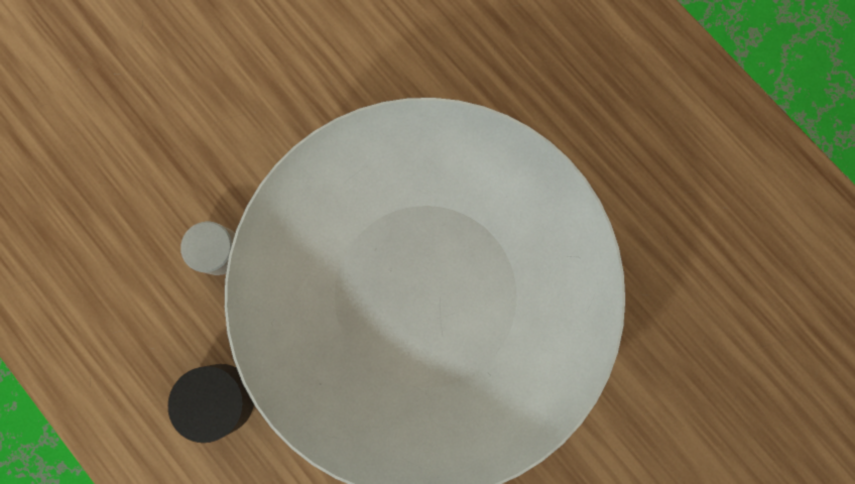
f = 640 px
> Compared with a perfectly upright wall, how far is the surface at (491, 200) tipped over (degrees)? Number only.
60
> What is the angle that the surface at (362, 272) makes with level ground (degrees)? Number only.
0
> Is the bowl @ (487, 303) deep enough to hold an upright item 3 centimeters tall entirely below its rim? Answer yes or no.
Yes.
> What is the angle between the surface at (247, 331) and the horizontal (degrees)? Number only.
66
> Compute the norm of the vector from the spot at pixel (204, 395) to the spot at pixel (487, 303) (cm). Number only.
19
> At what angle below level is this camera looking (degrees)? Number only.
83
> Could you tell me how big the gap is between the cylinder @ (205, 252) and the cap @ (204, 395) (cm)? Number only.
6
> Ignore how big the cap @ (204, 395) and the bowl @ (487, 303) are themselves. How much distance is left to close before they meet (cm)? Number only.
2
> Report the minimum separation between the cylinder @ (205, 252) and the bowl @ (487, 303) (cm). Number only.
2
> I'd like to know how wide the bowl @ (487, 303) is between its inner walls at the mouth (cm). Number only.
23
